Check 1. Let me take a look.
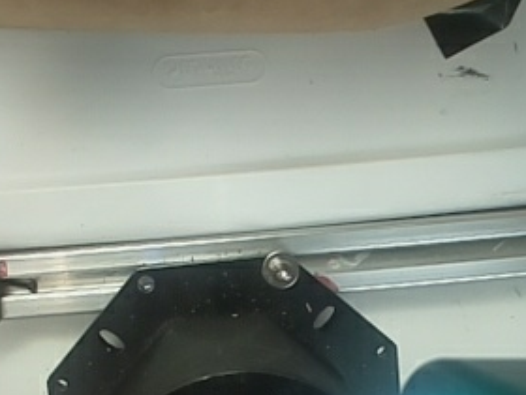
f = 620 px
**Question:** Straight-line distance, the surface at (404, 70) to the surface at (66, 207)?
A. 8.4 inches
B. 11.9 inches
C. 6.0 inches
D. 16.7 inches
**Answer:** C.

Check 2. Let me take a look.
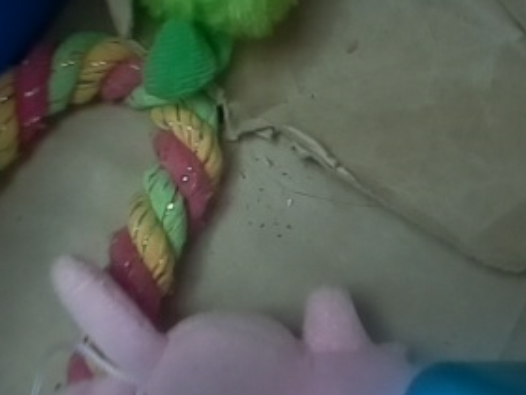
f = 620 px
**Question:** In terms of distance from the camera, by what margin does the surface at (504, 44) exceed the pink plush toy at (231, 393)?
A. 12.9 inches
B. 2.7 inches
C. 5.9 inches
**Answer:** B.

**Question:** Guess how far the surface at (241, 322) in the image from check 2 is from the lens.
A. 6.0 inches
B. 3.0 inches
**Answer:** A.

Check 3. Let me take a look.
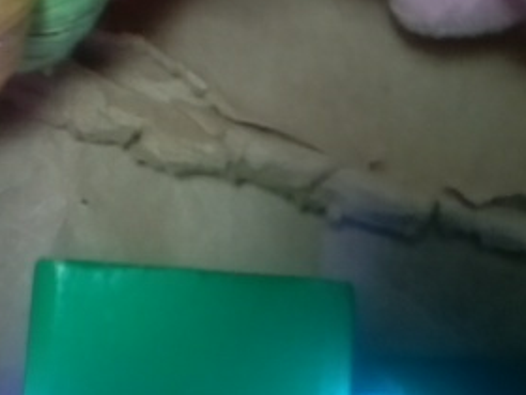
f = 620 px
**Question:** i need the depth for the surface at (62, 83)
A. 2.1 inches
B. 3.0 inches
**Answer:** B.

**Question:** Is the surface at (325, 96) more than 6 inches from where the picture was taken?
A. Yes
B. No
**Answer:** B.

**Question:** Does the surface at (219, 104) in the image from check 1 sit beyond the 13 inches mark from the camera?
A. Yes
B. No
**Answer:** B.

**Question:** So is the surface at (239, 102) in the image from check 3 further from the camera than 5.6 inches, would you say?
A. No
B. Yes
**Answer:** A.

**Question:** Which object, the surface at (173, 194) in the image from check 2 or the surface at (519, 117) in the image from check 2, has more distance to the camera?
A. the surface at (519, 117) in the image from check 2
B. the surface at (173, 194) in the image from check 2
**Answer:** A.

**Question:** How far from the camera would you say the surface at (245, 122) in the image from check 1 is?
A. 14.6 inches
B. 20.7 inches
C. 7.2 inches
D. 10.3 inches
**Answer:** D.

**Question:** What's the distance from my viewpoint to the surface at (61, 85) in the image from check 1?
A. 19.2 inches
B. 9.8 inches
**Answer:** B.

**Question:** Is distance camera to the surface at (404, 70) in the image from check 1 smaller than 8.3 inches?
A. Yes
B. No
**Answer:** B.

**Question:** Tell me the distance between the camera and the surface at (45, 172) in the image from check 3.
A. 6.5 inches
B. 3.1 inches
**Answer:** B.

